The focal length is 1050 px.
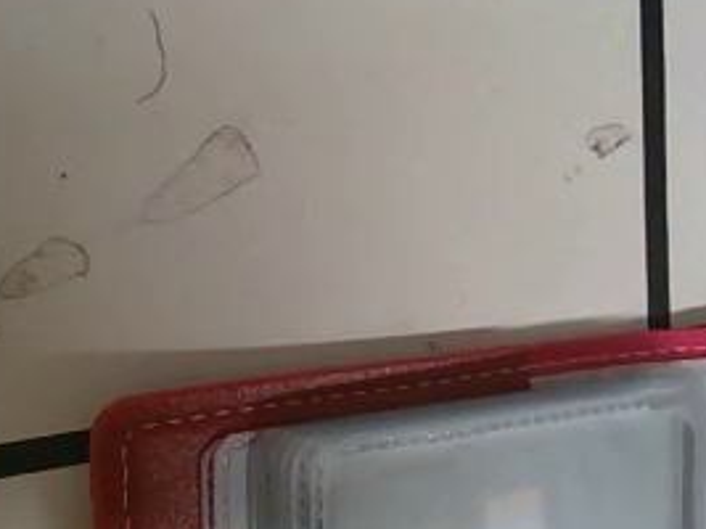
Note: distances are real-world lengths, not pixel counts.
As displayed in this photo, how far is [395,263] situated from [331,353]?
0.014 meters

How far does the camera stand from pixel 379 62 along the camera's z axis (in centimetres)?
13.0

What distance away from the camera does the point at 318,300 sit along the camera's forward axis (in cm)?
13.0

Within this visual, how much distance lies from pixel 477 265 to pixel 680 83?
4.1 centimetres

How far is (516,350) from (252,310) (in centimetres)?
3.6

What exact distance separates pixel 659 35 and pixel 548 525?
0.069 meters

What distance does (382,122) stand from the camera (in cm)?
13.1

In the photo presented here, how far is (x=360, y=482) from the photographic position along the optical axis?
0.399 ft

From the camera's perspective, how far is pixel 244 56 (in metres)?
0.123

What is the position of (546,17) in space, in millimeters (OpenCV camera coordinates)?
(25, -32, 139)

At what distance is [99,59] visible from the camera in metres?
0.117

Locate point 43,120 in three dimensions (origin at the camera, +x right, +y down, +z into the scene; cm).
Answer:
(-3.4, -1.6, 11.5)

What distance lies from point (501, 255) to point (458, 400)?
0.021m

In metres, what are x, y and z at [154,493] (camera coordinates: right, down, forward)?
(-0.023, 0.026, 0.118)

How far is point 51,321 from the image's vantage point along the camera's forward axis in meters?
0.117

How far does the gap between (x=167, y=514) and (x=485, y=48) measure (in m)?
0.070

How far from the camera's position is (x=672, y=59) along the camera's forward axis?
0.148 m

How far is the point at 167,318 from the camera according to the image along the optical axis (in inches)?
4.81
